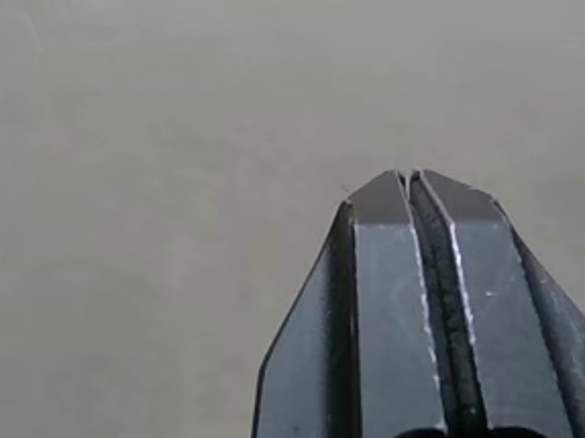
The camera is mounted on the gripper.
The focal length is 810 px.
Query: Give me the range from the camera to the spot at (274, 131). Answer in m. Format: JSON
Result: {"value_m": 0.213}
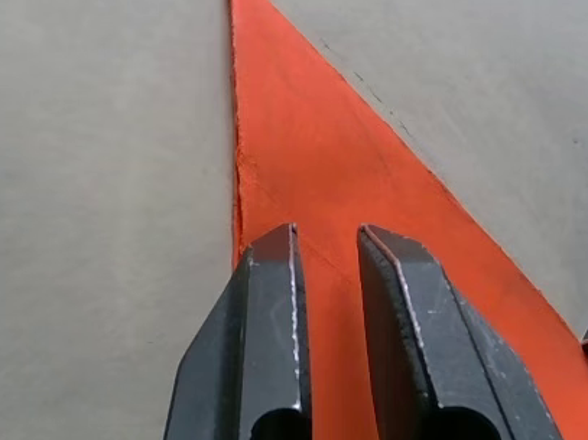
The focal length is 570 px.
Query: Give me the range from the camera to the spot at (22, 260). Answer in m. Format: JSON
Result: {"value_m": 0.088}
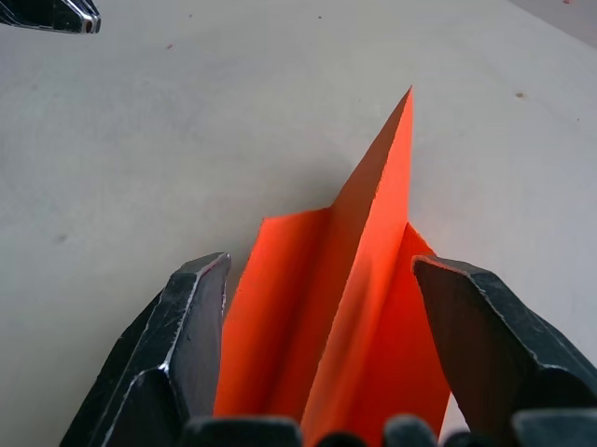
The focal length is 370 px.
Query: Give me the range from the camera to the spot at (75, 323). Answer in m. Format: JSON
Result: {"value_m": 0.128}
